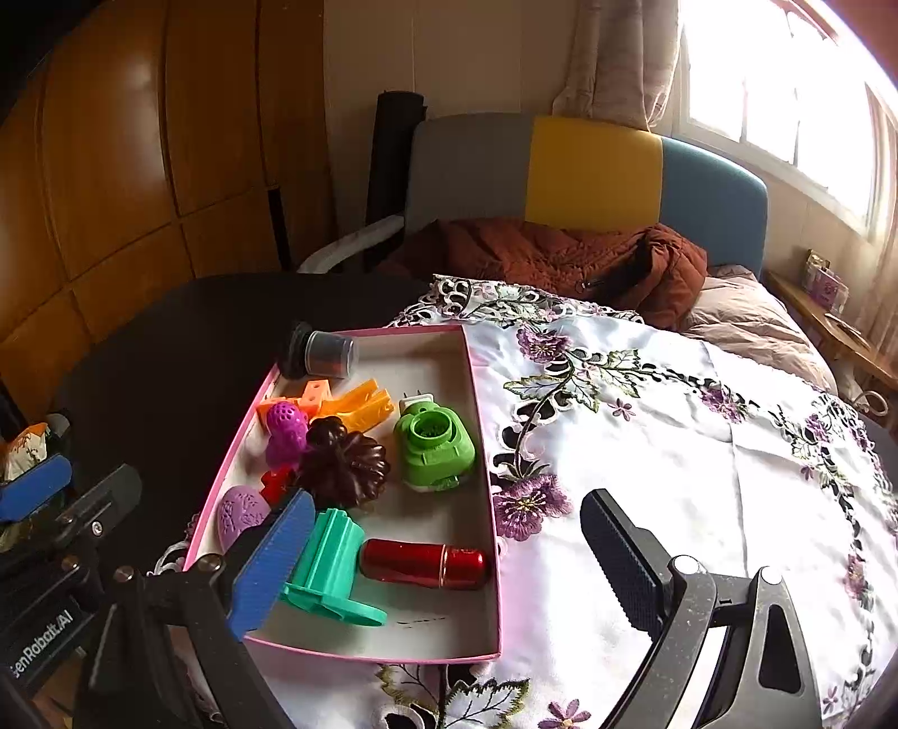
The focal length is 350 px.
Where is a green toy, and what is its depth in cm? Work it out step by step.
Pixel: (435, 449)
Edge pixels: (398, 449), (472, 441)
Size in pixels = √((472 - 398)² + (449 - 441)²) = 74 px
True size ≈ 4.8 cm
Depth = focal length × true size / size in pixels = 350 × 4.8 / 74 = 22.7 cm
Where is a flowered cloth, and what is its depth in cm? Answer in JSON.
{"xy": [674, 449], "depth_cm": 25.9}
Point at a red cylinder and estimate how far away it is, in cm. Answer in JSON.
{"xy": [424, 562], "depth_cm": 16.7}
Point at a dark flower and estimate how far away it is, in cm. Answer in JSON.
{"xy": [343, 466], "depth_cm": 20.2}
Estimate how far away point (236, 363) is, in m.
0.37
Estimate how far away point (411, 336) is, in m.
0.35
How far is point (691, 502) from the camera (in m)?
0.22
